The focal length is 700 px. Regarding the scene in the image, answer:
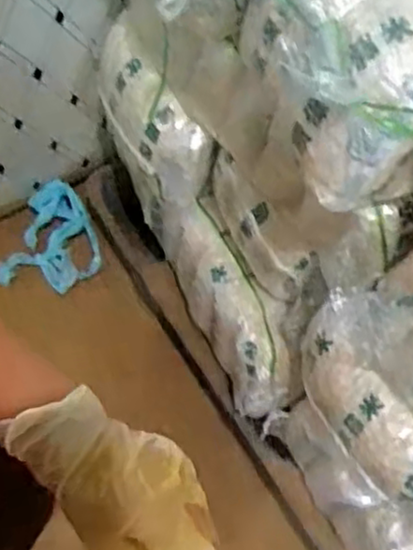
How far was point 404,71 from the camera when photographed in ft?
2.196

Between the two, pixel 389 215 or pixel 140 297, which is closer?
pixel 389 215

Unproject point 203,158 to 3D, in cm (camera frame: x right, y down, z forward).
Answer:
(-0.4, -18.0, 110.6)

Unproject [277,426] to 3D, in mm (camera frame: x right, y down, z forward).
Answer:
(119, 254, 1157)

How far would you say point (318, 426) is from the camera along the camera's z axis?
1.114 meters

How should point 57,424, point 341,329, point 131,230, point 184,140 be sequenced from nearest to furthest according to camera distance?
point 57,424 → point 341,329 → point 184,140 → point 131,230

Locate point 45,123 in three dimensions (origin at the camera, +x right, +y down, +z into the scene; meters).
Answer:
(-0.309, -0.289, 1.366)

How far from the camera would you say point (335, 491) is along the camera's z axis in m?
1.031

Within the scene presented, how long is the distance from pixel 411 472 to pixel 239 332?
1.153 feet

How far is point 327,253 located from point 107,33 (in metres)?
0.566

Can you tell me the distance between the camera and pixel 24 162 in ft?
4.694

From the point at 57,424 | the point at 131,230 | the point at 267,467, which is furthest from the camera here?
the point at 131,230

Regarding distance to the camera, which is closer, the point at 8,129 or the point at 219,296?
the point at 219,296

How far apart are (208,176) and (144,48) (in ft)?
0.920

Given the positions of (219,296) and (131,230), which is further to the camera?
(131,230)

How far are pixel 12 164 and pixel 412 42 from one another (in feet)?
3.094

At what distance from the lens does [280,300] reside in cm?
110.9

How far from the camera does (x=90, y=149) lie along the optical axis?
56.93 inches

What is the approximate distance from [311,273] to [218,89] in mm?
290

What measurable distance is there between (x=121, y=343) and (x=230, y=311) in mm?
410

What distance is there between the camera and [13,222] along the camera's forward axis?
4.885 feet

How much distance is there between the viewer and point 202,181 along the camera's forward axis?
1.141 meters

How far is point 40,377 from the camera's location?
1.332ft
